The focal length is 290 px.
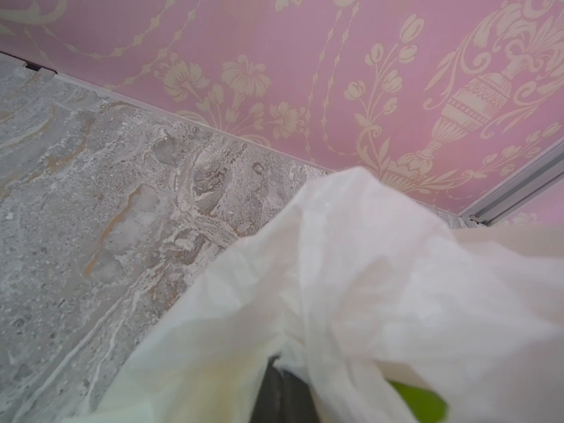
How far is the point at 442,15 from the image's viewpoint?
0.283 metres

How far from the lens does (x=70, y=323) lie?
0.445 feet

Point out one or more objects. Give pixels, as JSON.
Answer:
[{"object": "green fruit", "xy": [420, 400]}]

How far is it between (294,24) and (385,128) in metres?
0.176

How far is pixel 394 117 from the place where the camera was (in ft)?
1.202

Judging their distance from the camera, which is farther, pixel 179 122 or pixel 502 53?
pixel 502 53

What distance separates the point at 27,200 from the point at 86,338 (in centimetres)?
7.9

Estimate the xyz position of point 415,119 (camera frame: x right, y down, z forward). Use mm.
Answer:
(174, -112, 373)

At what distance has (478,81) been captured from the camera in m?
0.341

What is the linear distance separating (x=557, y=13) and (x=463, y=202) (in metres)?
0.294

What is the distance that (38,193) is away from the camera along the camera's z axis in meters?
0.161

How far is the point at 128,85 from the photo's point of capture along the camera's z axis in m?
0.299

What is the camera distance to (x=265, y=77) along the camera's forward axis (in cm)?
30.9

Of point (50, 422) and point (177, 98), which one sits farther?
point (177, 98)

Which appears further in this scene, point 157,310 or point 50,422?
point 157,310

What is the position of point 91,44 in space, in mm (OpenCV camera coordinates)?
(-177, -145, 267)

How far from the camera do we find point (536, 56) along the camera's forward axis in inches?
12.87

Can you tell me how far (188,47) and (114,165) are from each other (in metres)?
0.147
